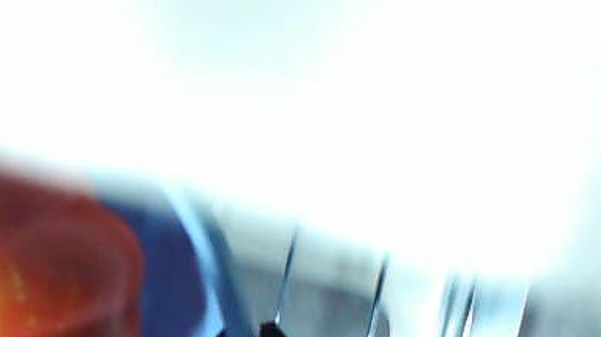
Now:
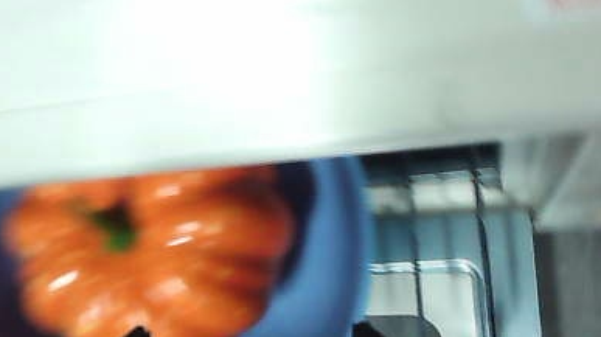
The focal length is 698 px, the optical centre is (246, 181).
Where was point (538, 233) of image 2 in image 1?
hidden
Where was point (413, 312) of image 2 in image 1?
[368, 290]
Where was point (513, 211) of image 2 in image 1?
hidden
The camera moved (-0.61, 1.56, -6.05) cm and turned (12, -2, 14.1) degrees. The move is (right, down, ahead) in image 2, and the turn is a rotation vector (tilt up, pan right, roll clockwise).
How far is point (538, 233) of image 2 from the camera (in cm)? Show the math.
Same point in image 1: hidden, so can't triangulate
Depth ≈ 27.6 cm
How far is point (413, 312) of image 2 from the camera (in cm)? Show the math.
Same point in image 1: (368, 290)
Lens distortion: small
Without the rotation = (368, 290) rotated by (-12, 2, -14.1) degrees = (443, 408)
Parallax in y = 408 − 312 = 96 px
Pixels from centre = 408 − 181 = 227 px
Depth = (focal length × move down − pixels from centre × move ahead) ÷ parallax = (698 × 1.56 − 227 × (-6.05)) ÷ 96 = (1088.88 − (-1373.35)) ÷ 96 = 2462.23 ÷ 96 = 25.6 cm
